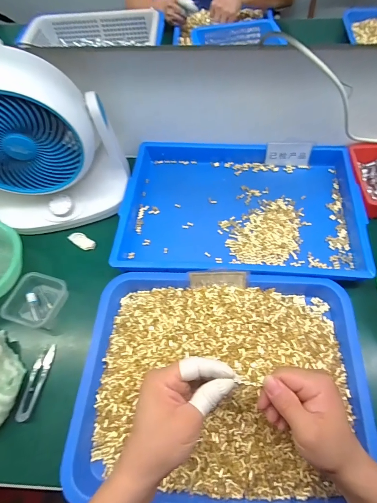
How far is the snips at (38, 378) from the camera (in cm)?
42.9
